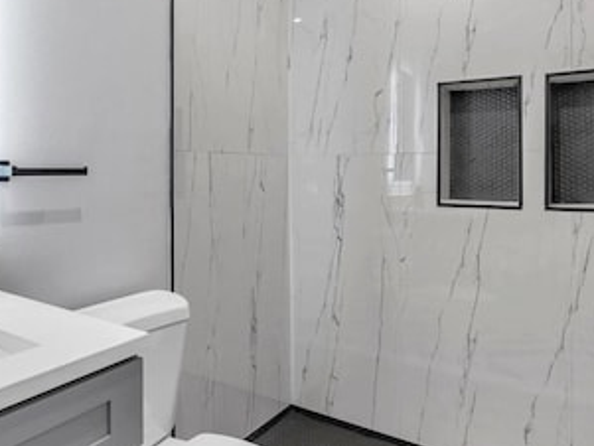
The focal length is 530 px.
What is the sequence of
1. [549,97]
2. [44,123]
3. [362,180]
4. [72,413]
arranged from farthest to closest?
[362,180], [549,97], [44,123], [72,413]

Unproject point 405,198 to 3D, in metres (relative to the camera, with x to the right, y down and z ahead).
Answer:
(0.45, -0.12, 2.35)

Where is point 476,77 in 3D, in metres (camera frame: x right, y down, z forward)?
(0.70, -0.59, 2.14)

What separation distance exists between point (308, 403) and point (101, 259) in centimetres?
146

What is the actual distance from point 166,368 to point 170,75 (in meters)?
1.01

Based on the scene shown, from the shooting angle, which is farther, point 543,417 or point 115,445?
point 543,417

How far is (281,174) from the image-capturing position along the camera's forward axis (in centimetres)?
258

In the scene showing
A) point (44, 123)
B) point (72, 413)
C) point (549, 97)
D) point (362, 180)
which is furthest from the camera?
point (362, 180)

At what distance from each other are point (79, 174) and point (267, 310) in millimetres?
1242

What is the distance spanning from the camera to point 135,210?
177cm

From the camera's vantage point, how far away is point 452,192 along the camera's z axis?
2303 mm

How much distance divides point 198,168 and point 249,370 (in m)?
0.95

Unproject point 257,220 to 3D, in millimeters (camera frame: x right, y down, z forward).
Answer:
(-192, -22, 2409)

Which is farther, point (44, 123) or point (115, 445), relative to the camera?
point (44, 123)

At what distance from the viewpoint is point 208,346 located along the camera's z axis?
7.01 ft

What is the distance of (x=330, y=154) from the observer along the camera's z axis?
8.26 feet

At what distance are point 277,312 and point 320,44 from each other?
1301mm

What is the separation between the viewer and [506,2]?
206cm

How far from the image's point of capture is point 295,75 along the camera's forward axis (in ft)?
8.44

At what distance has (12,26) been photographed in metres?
1.31

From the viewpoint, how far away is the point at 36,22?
1.37 m

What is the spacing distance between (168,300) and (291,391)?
4.16 ft

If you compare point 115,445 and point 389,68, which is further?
point 389,68
